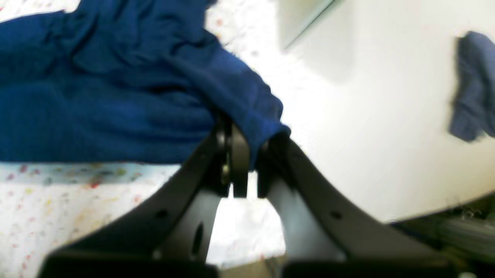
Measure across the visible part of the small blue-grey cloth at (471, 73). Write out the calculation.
Physical size ≈ 28.9 cm
Edges: (471, 31), (471, 141)
Apparent size = 141 − 31 = 110 px
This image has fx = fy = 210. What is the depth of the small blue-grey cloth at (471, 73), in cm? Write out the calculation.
Depth = focal length × physical size / apparent size = 210 × 28.9 / 110 = 55.2 cm
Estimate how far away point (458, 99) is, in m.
0.546
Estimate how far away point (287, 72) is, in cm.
42.1
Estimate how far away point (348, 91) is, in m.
0.460
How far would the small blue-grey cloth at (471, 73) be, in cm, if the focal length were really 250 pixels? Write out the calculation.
Depth = focal length × physical size / apparent size = 250 × 28.9 / 110 = 65.7 cm
